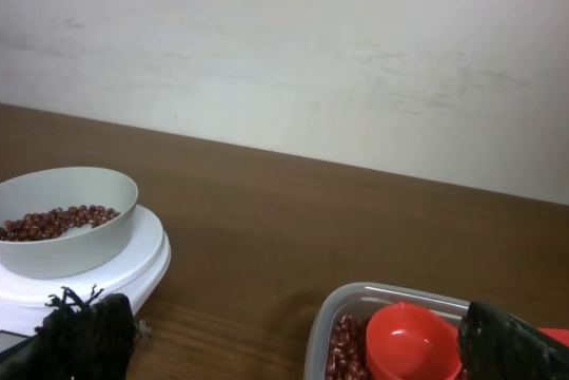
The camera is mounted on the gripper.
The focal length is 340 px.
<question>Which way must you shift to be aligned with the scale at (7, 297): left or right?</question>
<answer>left</answer>
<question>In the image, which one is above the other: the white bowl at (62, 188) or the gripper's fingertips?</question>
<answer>the white bowl at (62, 188)</answer>
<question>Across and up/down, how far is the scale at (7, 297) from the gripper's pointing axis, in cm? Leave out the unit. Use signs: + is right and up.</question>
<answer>(-22.4, -11.0)</answer>
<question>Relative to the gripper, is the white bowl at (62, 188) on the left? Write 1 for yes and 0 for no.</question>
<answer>1</answer>
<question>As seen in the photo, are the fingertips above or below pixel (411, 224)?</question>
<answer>below</answer>
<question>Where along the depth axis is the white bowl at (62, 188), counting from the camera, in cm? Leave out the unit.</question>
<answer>33.2</answer>
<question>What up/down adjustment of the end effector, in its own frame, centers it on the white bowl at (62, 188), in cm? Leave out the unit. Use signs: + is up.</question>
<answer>-6.6</answer>
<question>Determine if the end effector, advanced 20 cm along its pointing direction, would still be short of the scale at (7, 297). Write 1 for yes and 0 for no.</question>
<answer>0</answer>
